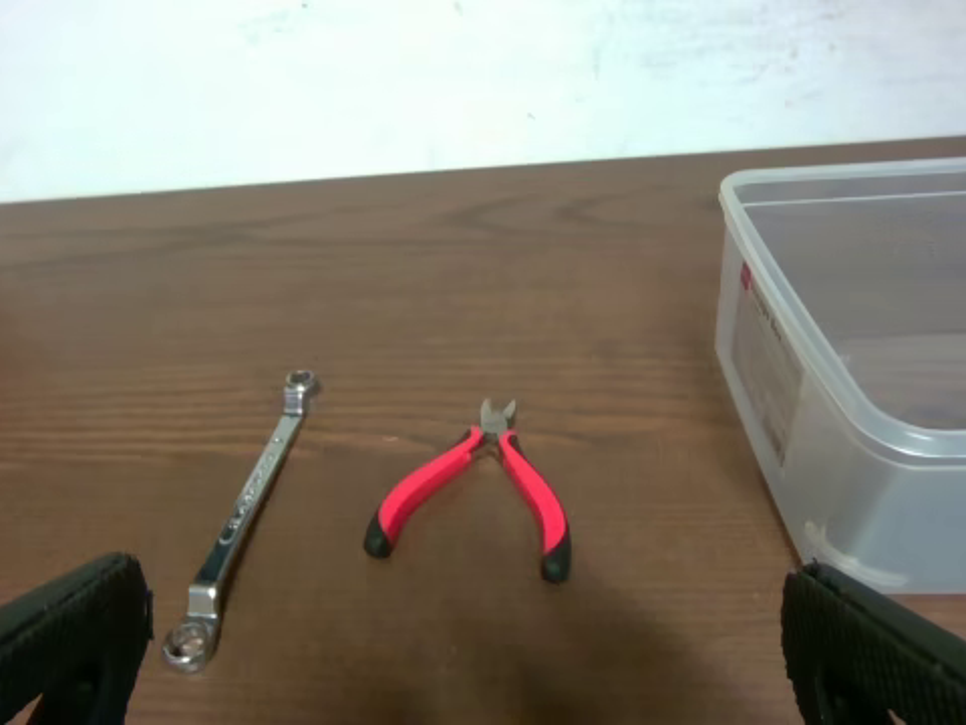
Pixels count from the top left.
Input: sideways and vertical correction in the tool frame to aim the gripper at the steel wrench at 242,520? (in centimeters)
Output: Move 10.2 cm left and 12.2 cm down.
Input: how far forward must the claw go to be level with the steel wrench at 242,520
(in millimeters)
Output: Estimated 164 mm.
